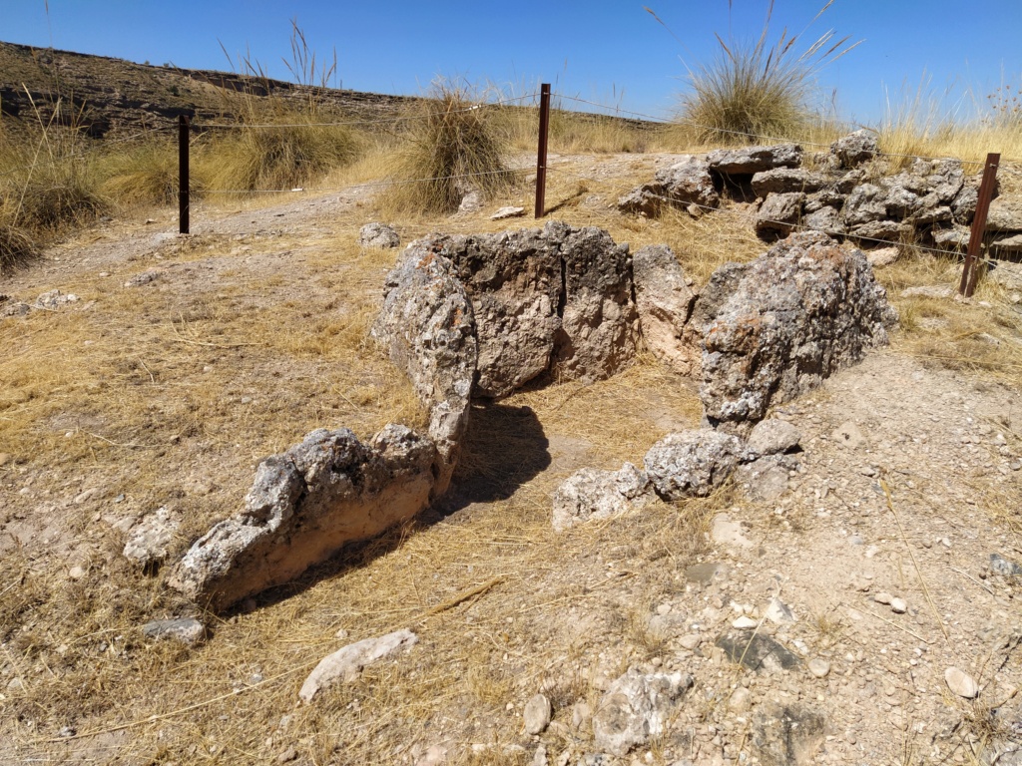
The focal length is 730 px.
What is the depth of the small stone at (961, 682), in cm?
208.0
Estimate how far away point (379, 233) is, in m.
6.25
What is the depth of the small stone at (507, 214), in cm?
675.8
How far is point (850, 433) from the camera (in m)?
3.29
